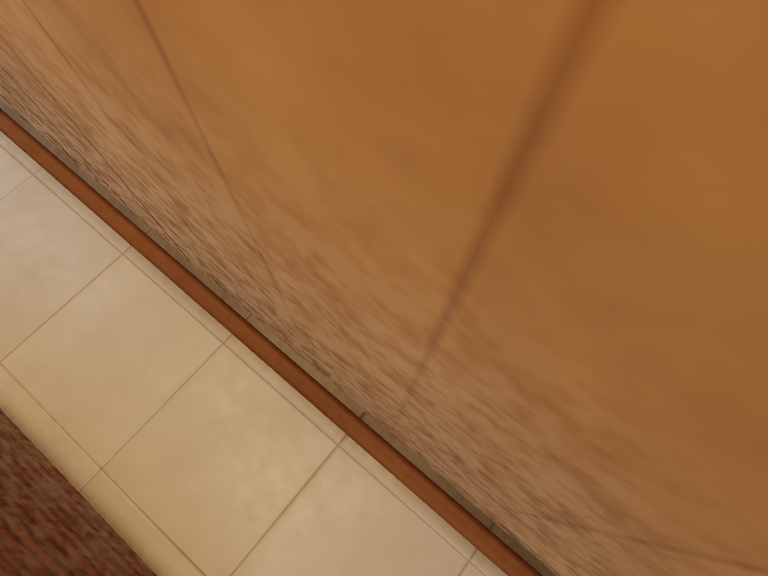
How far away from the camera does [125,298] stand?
1.683m

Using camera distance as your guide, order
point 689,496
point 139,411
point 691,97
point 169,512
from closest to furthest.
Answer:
point 691,97, point 689,496, point 169,512, point 139,411

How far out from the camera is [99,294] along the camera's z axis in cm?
168.5

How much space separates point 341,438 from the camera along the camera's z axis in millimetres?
1540

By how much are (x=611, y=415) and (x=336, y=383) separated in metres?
1.211

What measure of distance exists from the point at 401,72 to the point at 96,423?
1.673 metres

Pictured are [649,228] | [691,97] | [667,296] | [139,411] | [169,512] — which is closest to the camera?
[691,97]

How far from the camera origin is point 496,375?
0.445m

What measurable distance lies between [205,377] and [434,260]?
1.421 meters

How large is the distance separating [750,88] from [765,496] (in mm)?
263

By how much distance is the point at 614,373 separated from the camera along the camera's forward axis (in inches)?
11.68

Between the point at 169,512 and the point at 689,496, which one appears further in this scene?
the point at 169,512

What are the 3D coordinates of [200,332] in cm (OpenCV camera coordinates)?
(-60.7, 14.7, 164.8)

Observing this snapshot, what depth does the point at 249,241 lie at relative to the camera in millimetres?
743

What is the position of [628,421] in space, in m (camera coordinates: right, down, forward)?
(0.164, 0.090, 0.334)

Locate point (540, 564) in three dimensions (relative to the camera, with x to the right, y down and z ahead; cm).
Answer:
(45.0, 79.5, 143.2)

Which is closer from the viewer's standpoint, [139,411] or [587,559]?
[587,559]

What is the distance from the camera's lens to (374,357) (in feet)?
2.534

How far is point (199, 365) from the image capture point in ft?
5.278

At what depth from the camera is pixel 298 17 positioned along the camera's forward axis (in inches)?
9.46

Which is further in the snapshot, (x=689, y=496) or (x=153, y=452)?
(x=153, y=452)

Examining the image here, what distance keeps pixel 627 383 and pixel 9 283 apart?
199.0 cm

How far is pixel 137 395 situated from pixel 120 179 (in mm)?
696
